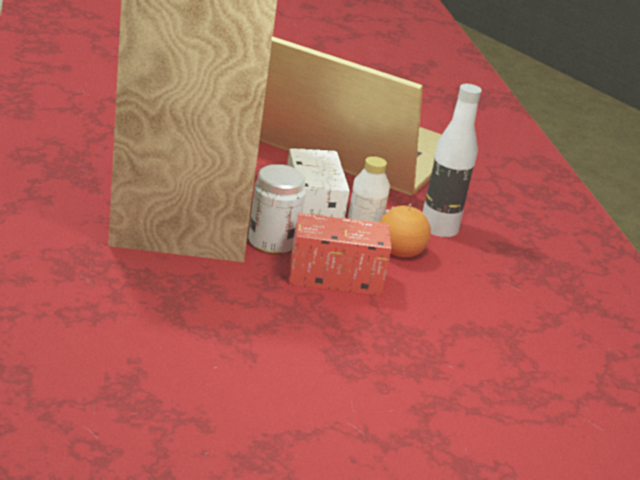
farther target (the box at 340,254, the laptop at 346,114) = the laptop
less depth (the jar at 276,208 vs the surface at 96,35) = the jar at 276,208
depth reading for the bottle at 370,192 = 5.3 ft
lens-to-surface at 279,58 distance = 5.7 ft
straight-line distance the laptop at 346,114 to the surface at 123,354 = 1.9 ft
